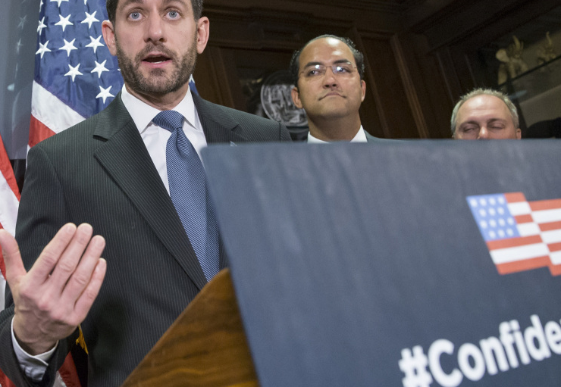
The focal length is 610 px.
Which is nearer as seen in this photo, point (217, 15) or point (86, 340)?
point (86, 340)

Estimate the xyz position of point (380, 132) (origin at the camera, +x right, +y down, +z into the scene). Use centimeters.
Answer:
(69, -42, 424)

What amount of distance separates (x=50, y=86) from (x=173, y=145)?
57.6 inches

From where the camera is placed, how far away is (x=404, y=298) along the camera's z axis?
18.7 inches

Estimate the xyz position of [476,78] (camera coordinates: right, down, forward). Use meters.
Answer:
(1.37, -0.81, 4.37)

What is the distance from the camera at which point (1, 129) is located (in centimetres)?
272

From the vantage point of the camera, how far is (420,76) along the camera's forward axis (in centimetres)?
448

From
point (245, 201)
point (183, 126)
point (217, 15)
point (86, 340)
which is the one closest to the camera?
point (245, 201)

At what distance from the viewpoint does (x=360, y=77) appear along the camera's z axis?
2504mm

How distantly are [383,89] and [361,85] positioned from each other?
1.88 meters

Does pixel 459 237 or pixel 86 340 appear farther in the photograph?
pixel 86 340

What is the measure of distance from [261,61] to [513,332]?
11.7ft

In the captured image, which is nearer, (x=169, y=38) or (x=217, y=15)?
(x=169, y=38)

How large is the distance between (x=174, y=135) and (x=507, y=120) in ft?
5.18

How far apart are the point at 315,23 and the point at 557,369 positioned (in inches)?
151

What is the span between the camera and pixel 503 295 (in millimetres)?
522

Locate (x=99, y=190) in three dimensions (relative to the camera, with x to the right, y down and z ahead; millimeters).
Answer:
(-340, -6, 1144)

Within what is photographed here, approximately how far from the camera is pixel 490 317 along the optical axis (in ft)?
1.66

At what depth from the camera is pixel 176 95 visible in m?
1.38

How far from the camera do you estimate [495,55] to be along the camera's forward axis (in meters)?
4.24

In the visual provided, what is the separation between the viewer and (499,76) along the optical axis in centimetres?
424

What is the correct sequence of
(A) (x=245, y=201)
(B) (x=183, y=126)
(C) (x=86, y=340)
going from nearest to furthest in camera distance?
(A) (x=245, y=201)
(C) (x=86, y=340)
(B) (x=183, y=126)

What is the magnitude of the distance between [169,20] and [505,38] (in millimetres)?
3347
